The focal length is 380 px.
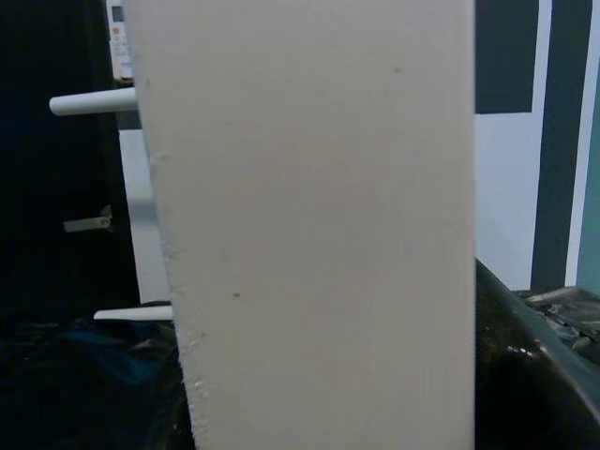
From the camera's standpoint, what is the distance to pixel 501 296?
66 mm

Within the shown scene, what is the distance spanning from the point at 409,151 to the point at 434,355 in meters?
0.030

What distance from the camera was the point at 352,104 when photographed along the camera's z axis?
0.053 m

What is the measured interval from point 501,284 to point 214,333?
0.170ft

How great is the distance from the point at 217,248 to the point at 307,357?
21 mm

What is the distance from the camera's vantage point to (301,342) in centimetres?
5.7

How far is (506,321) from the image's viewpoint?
0.205 ft

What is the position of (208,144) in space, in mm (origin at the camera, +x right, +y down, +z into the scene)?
(-13, -11, 54)

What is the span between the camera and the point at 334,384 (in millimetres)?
57

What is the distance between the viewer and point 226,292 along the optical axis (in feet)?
0.187

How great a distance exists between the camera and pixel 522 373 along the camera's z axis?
5.8cm

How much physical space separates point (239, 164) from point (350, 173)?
1.6 cm

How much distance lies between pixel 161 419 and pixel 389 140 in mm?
55

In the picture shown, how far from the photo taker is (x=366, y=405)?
58mm

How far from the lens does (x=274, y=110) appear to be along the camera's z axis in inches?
2.09

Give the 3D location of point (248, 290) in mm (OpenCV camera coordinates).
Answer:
(-8, 10, 56)

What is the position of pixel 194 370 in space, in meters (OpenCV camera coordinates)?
(-0.017, 0.023, 0.058)
